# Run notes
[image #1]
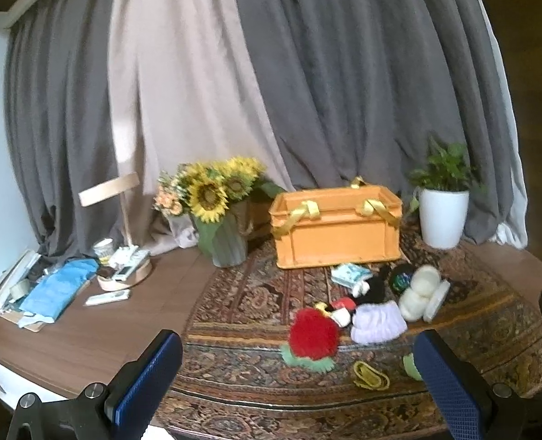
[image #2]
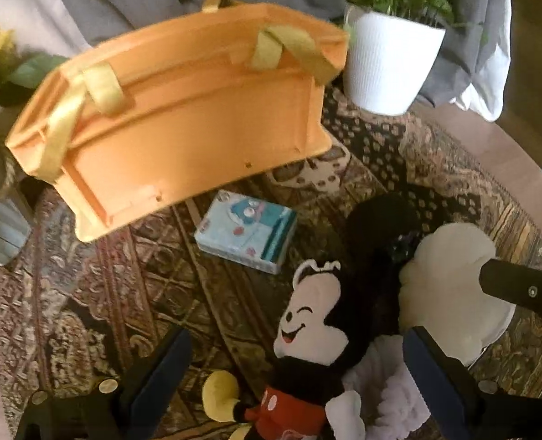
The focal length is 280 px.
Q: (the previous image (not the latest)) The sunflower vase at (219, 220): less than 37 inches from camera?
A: Yep.
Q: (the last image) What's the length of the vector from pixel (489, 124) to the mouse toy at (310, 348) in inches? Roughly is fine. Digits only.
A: 21
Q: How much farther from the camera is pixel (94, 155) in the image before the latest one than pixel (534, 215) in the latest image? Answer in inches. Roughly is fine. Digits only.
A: 21
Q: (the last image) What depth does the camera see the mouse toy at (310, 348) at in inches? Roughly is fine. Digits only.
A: 5
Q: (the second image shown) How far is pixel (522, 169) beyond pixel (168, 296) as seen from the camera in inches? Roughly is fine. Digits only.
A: 4
